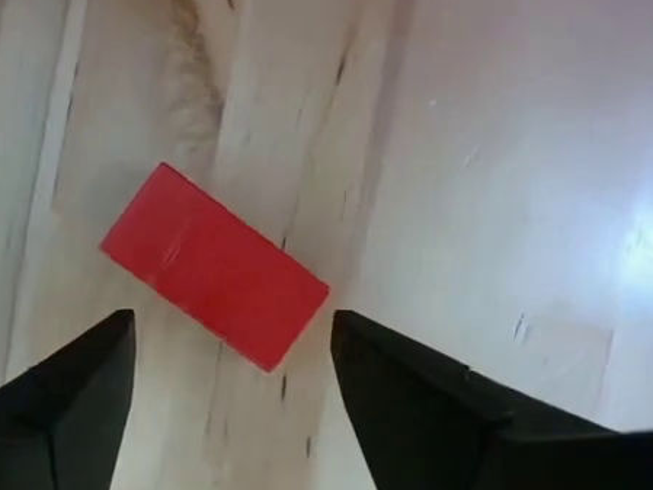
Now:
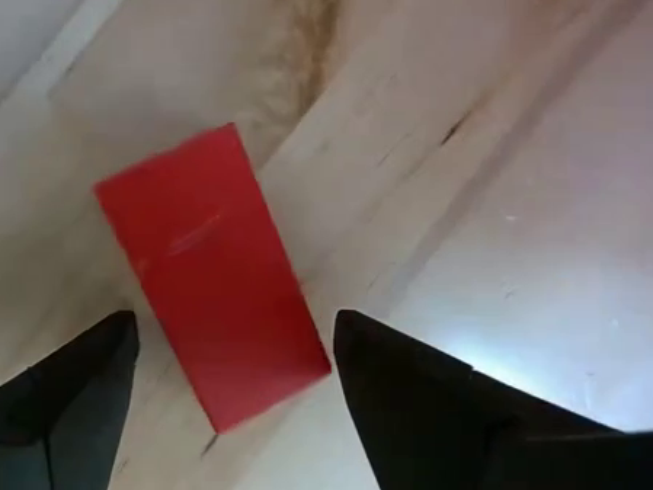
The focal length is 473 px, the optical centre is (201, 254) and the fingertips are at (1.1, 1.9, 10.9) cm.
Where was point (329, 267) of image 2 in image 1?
[300, 219]
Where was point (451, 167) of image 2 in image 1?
[358, 93]
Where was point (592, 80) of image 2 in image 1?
out of view
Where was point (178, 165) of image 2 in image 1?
[144, 203]
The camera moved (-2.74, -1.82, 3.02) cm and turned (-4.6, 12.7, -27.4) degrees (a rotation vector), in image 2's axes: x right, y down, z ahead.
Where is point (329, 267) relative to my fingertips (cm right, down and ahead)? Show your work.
In image 1: (300, 219)
Lens distortion: small
Without the rotation = (300, 219) rotated by (4.6, -12.7, 27.4) degrees = (212, 208)
Shift in x = 212 - 329 = -117 px
Pixels from centre = 212 - 201 = 11 px
Depth = (focal length * move right - pixels from centre * move ahead) / shift = (473 * (-2.74) - 11 * 3.02) / (-117) = (-1296.02 - 33.22) / (-117) = -1329.24 / (-117) = 11.4 cm
Right of the camera = (x - centre x) * depth / focal length = (329 - 201) * 11.4 / 473 = 3.1 cm
Down from the camera = (y - centre y) * depth / focal length = (267 - 254) * 11.4 / 473 = 0.3 cm
Offset = (right, down, depth) - fingertips = (3.1, 0.3, 11.4) - (1.1, 1.9, 10.9) = (2.0, -1.6, 0.5) cm
Would closing now pinch that exact spot? maybe
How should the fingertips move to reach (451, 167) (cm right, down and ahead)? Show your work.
In image 1: (358, 93)
Lens distortion: small
Without the rotation = (358, 93) rotated by (4.6, -12.7, 27.4) degrees = (316, 126)
Shift in x = 316 - 451 = -135 px
Pixels from centre = 316 - 201 = 115 px
Depth = (focal length * move right - pixels from centre * move ahead) / shift = (473 * (-2.74) - 115 * 3.02) / (-135) = (-1296.02 - 347.3) / (-135) = -1643.32 / (-135) = 12.2 cm
Right of the camera = (x - centre x) * depth / focal length = (451 - 201) * 12.2 / 473 = 6.4 cm
Down from the camera = (y - centre y) * depth / focal length = (167 - 254) * 12.2 / 473 = -2.2 cm
Offset = (right, down, depth) - fingertips = (6.4, -2.2, 12.2) - (1.1, 1.9, 10.9) = (5.3, -4.1, 1.3) cm
Would closing now pinch that exact spot? no
